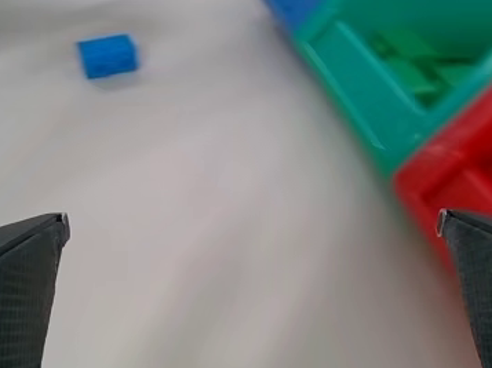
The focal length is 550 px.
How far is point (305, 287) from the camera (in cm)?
21.1
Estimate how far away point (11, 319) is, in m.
0.076
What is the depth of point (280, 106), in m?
0.301
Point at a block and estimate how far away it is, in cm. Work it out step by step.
Position in the image: (108, 57)
Endpoints: (81, 62), (135, 50)
Apparent span = √((135 − 81)² + (62 − 50)²) = 55 px
Physical span ≈ 3.1 cm
Depth = focal length × physical span ÷ apparent span = 550 × 3.1 ÷ 55 = 31.0 cm
